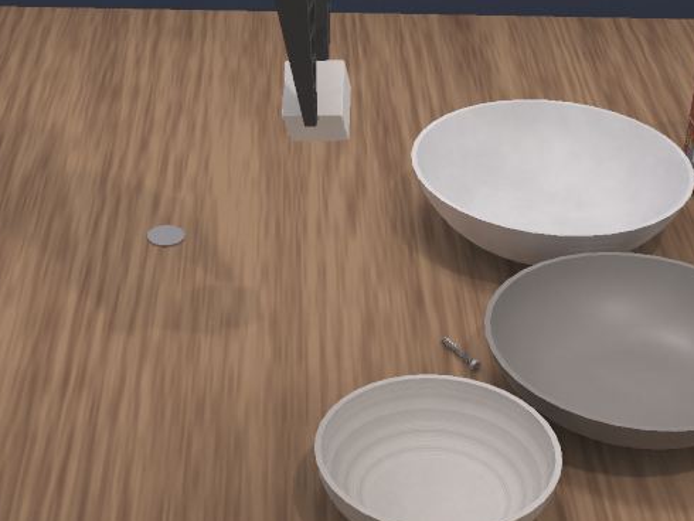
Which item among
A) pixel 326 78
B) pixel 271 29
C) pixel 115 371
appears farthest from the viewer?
pixel 271 29

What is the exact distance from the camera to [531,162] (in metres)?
0.988

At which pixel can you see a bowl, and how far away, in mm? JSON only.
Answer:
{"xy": [551, 177], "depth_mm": 984}

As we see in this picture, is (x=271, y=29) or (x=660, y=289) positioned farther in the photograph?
(x=271, y=29)

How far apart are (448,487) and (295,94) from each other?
20.3 centimetres

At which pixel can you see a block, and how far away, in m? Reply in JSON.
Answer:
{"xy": [327, 104], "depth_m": 0.704}

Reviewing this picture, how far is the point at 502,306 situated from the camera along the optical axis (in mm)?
813

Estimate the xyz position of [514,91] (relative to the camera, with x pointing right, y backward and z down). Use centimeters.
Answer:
(12.4, -111.4, -12.5)

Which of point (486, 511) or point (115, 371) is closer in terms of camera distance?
point (486, 511)

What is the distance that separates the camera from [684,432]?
71.8 cm

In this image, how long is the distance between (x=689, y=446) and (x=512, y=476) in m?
0.090

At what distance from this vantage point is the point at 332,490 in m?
0.681

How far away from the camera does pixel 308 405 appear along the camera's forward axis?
789 mm

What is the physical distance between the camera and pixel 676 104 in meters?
1.105

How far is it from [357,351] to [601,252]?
14.9 cm

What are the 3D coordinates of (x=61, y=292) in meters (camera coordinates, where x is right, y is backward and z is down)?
(-0.164, -0.871, 0.018)

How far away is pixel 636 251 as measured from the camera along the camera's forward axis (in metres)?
0.929

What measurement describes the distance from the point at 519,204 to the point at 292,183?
0.148 meters

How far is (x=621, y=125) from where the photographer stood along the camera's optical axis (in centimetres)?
97.4
